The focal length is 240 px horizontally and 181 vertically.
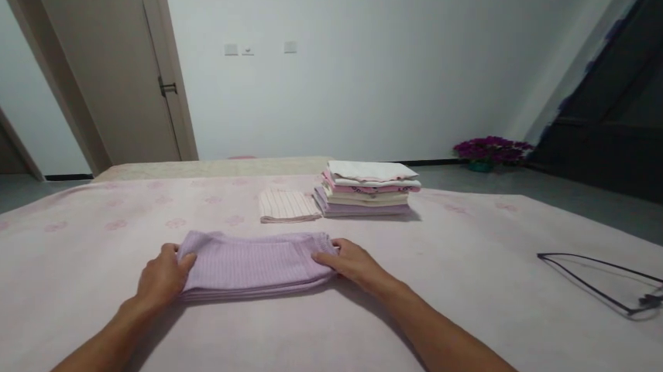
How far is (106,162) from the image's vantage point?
167.5 cm

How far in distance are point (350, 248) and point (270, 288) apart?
155mm

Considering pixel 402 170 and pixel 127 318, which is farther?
pixel 402 170

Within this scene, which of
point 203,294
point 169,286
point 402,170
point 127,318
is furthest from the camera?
point 402,170

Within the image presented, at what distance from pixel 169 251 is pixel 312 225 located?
32.8 cm

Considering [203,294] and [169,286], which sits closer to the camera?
[169,286]

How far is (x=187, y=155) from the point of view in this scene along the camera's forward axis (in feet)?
6.22

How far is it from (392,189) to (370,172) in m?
0.07

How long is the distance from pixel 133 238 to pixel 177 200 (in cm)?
20.9

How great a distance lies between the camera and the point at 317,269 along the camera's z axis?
0.41m

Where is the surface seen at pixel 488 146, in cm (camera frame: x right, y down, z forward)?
(130.2, -46.4, 257.8)

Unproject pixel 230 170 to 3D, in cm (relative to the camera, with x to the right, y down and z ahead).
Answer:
(-39.6, -8.3, 90.0)

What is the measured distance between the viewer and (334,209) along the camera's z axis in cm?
62.7

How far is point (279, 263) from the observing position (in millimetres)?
418

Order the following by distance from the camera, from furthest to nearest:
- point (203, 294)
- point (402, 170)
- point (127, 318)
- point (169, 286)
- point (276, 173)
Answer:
1. point (276, 173)
2. point (402, 170)
3. point (203, 294)
4. point (169, 286)
5. point (127, 318)

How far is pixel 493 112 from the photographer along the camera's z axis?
238.8cm

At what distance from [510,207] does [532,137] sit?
2.29 m

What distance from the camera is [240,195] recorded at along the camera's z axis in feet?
2.34

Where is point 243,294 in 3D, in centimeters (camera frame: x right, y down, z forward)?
(-13.3, 22.4, 35.7)

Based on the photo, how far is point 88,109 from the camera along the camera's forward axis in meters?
1.49

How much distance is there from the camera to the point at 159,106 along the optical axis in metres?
1.65

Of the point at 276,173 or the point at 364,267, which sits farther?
the point at 276,173

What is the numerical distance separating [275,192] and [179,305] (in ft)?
1.42
